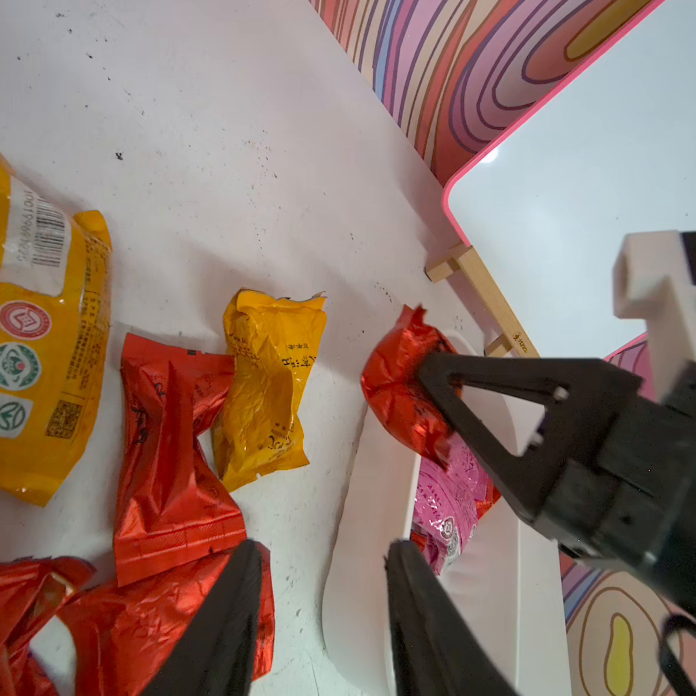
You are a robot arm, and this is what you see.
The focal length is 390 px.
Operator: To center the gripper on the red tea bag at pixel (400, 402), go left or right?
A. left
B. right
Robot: B.
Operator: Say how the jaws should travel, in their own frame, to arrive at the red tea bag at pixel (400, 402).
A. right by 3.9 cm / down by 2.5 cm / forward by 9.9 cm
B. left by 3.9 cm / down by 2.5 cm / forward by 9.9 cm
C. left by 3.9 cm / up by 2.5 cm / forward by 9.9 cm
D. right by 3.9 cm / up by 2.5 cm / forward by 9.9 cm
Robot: A.
